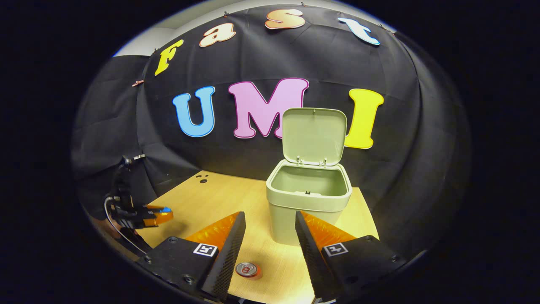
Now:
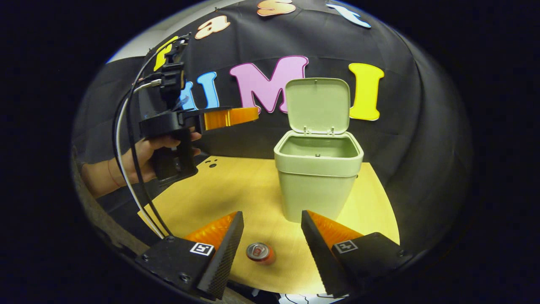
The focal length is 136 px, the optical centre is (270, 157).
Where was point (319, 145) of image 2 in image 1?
[310, 175]
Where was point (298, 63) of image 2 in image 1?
[299, 87]
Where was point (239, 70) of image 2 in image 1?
[238, 88]
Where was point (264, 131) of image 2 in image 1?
[257, 153]
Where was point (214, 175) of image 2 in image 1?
[204, 191]
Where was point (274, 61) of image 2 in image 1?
[274, 82]
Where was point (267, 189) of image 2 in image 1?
[256, 211]
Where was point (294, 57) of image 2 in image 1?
[295, 79]
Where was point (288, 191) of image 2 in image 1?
[277, 220]
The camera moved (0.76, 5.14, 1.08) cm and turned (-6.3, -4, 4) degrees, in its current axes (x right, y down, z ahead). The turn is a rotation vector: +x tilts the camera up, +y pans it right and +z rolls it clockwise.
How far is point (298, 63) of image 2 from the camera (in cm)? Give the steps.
Same point in image 1: (299, 87)
Lens distortion: too large to triangulate
Estimated depth ~ 41.5 cm
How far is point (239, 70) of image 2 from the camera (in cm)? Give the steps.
Same point in image 1: (238, 88)
Lens distortion: too large to triangulate
Estimated depth ~ 48.6 cm
